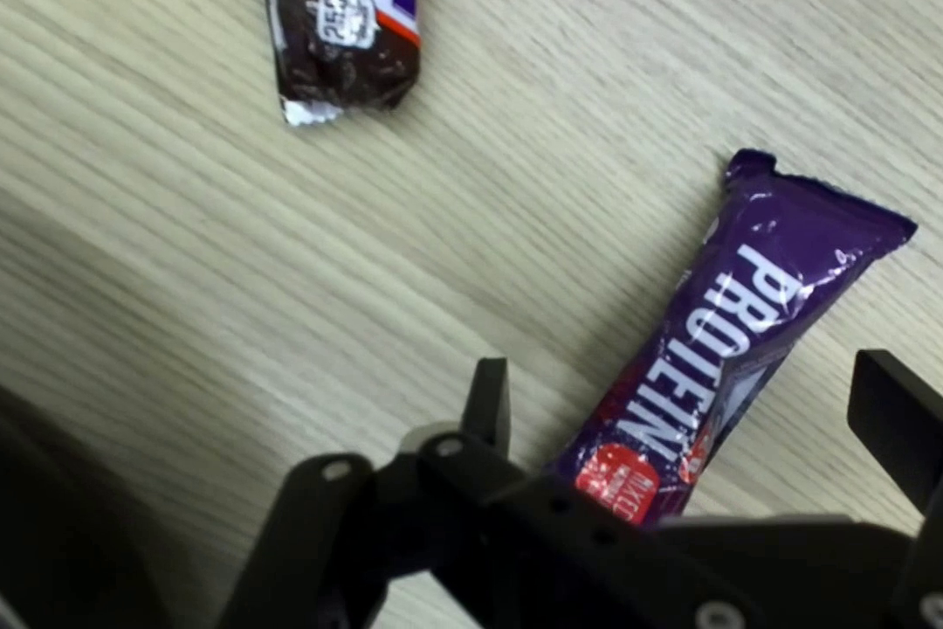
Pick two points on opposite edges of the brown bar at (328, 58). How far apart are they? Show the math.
Real span: about 3.2 cm
Endpoints: (275, 63), (420, 52)
Span in the image = sqrt((420 - 275)^2 + (63 - 52)^2) = 145 px
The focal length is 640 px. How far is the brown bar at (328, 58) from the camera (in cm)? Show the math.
Distance from the camera = focal length * real span / span in the image = 640 * 3.2 / 145 = 14.1 cm
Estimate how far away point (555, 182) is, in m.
0.175
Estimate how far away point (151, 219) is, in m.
0.169
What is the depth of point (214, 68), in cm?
16.4
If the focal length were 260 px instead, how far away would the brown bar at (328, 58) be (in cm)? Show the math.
Distance from the camera = focal length * real span / span in the image = 260 * 3.2 / 145 = 5.7 cm
